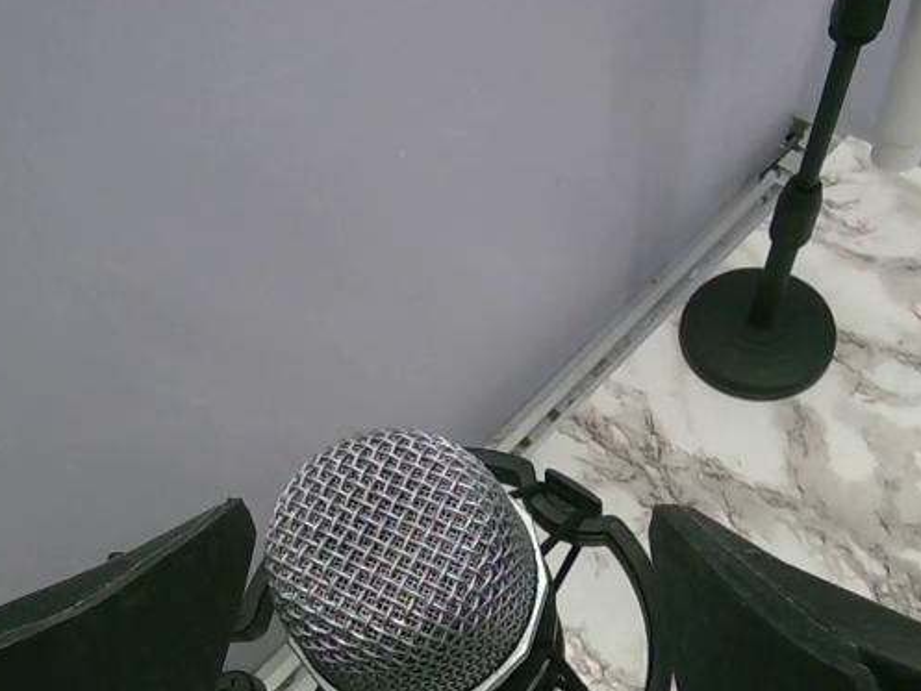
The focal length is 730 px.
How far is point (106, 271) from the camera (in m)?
0.249
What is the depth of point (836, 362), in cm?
51.8
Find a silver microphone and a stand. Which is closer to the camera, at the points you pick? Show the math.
Silver microphone: pixel (401, 558), depth ≈ 11.0 cm
Stand: pixel (755, 326), depth ≈ 52.1 cm
Depths: 11.0 < 52.1
Closer to the camera: silver microphone
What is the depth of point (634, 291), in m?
0.601
